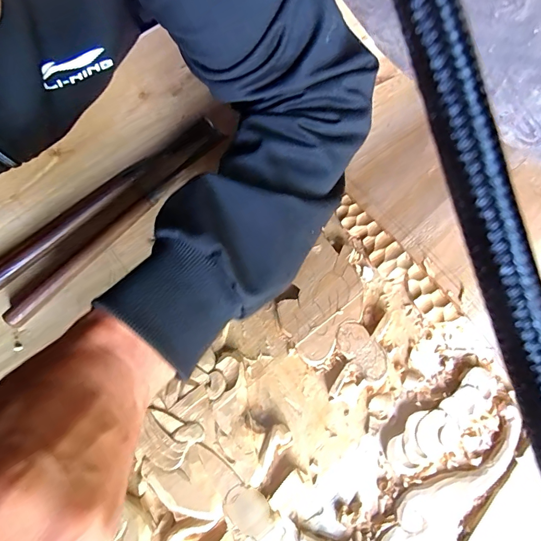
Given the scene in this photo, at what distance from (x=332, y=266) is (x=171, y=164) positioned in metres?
0.20

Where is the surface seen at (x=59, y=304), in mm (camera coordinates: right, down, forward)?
(-192, 31, 364)

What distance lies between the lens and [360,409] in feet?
0.91

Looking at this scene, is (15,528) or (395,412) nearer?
(15,528)

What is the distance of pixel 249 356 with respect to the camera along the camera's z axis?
0.31 meters

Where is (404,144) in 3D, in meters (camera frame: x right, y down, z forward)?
(0.131, -0.124, 0.374)

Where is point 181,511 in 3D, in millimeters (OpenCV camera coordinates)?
(-60, 163, 265)

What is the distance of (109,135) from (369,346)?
1.063ft

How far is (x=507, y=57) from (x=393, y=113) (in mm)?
991

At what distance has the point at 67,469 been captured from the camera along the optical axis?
157 mm

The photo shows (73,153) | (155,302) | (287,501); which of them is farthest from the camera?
(73,153)

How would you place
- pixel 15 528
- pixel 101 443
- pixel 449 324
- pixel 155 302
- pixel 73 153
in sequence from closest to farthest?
pixel 15 528 < pixel 101 443 < pixel 155 302 < pixel 449 324 < pixel 73 153

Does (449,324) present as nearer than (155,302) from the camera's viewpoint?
No

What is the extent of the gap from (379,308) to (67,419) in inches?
8.90

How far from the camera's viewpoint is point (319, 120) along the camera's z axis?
0.856ft

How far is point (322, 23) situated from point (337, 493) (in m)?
0.31

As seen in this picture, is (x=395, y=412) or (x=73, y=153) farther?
(x=73, y=153)

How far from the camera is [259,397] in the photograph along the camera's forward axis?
0.29 metres

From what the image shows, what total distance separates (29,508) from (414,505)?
22.1cm

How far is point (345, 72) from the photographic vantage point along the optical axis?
26.3cm

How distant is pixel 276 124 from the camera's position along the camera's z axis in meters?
0.26

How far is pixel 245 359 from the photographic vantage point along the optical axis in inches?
12.14

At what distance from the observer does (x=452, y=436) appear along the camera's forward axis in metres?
0.26
